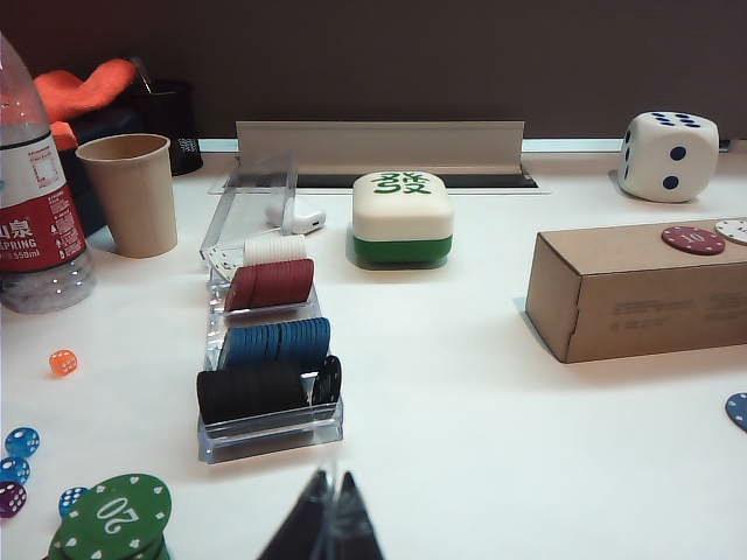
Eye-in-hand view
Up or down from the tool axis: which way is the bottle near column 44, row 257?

Move the gripper down.

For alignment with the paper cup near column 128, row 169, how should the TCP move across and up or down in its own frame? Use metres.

It's 0.200 meters left and 0.050 meters down.

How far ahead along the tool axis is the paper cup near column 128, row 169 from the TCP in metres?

Estimated 0.354 meters.

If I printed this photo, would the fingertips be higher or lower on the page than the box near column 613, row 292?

The fingertips are lower in the photo.

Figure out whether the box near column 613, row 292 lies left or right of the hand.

Right, as far as I can tell.

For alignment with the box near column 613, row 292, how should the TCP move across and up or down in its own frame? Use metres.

It's 0.150 meters right and 0.086 meters down in the gripper's frame.

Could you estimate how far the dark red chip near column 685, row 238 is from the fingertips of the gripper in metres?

My estimate: 0.344 meters.

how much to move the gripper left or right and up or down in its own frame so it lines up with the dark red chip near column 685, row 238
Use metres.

Shift 0.209 meters right and 0.069 meters down.

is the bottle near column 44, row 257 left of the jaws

Yep

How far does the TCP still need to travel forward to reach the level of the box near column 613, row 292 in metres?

Around 0.222 meters to go.

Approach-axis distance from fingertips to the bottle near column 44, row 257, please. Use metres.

0.277 meters more.

